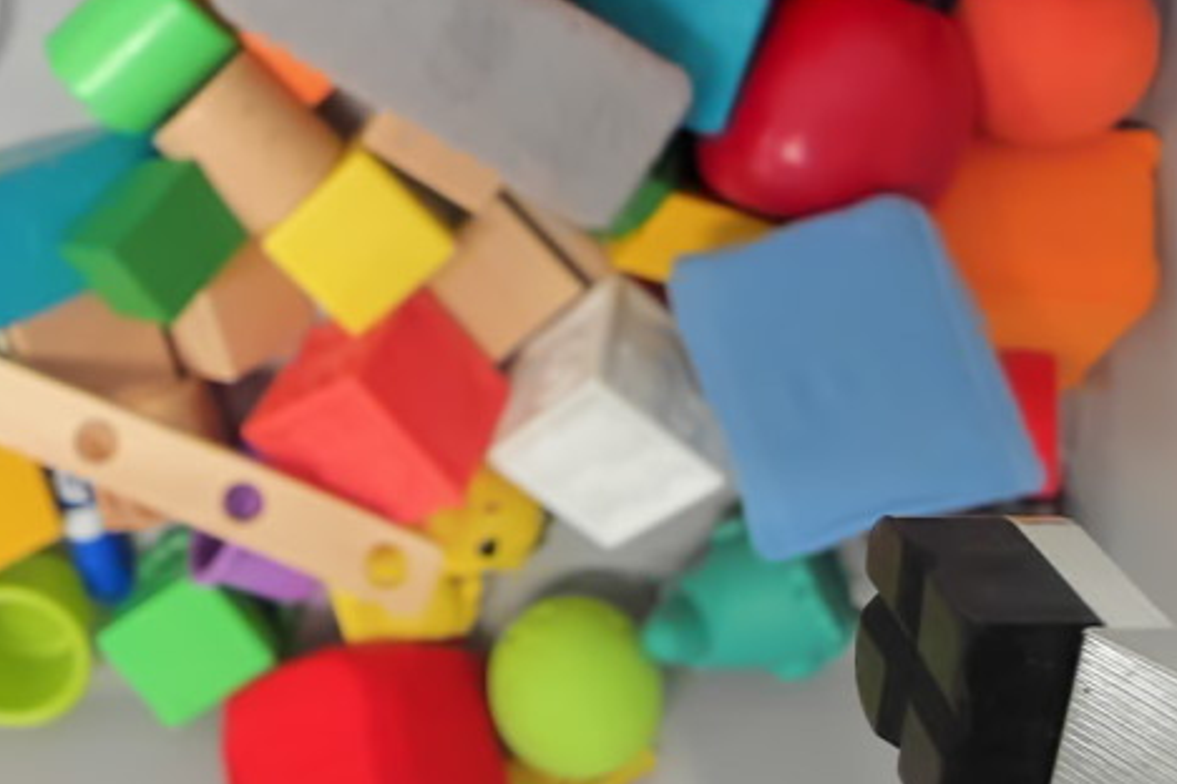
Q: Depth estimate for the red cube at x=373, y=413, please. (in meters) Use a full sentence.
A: The range from the camera to the red cube at x=373, y=413 is 0.388 m.
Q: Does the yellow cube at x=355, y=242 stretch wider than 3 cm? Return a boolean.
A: True
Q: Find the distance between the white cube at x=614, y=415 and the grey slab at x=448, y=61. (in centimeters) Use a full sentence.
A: The vector from the white cube at x=614, y=415 to the grey slab at x=448, y=61 has a length of 12.5 cm.
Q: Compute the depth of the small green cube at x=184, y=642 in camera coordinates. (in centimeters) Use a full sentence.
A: Measured from the camera, the small green cube at x=184, y=642 is 45.3 cm away.
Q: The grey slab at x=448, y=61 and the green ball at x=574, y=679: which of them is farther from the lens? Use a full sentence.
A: Between the grey slab at x=448, y=61 and the green ball at x=574, y=679, the more distant from the lens is the green ball.
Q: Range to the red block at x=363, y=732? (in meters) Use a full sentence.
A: The camera is separated from the red block at x=363, y=732 by 0.424 m.
